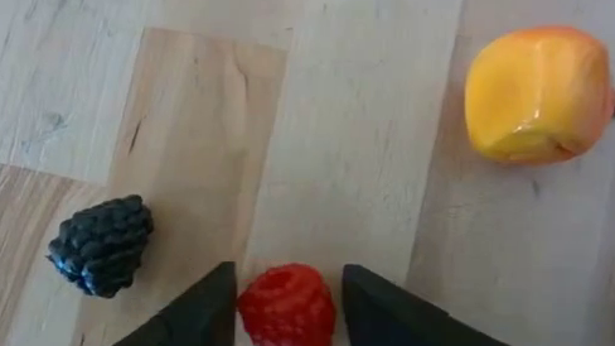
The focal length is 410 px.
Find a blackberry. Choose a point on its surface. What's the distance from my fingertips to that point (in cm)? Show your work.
Where the fingertips would meet: at (291, 281), depth ≈ 11.0 cm
Blackberry: at (102, 245), depth ≈ 9.8 cm
Forward = object depth - fingertip depth = 9.8 - 11.0 = -1.2 cm
Right of the fingertips ≈ -4.6 cm
Down from the fingertips ≈ -1.0 cm
Total distance = √(forward² + right² + down²) = √((-1.2)² + (-4.6)² + (-1.0)²) = 4.9 cm
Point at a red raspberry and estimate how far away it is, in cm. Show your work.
Pixel: (289, 318)
Opposite edges: (255, 345), (330, 294)
Span in the image = √((330 - 255)² + (345 - 294)²) = 91 px
True span ≈ 2.2 cm
Distance = focal length · true span / span in the image = 410 · 2.2 / 91 = 9.9 cm
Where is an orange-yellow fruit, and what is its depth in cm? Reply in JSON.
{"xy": [538, 92], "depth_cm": 8.0}
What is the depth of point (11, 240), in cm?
11.5
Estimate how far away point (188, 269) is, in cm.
11.1
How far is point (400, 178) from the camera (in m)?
0.107
